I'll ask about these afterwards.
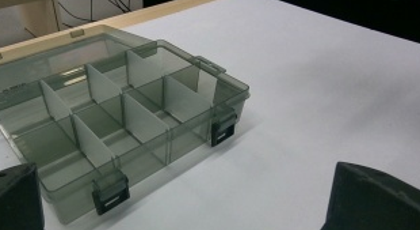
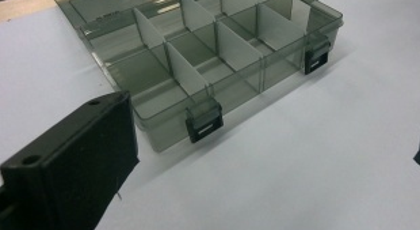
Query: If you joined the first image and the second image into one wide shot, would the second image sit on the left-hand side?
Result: yes
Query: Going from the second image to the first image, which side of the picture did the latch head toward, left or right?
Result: left
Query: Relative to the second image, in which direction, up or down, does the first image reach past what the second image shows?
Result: up
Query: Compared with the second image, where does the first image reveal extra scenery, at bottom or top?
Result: top
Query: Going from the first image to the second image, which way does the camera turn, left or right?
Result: left
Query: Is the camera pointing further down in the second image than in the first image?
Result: yes
